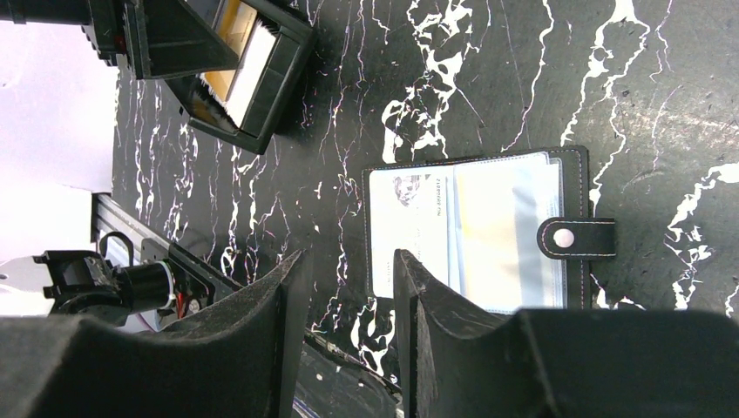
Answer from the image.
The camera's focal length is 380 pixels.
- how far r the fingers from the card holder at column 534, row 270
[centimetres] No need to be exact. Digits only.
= 13
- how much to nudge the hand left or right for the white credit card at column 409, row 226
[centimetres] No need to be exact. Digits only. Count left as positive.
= -4
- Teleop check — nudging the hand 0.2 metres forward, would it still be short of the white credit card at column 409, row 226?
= no
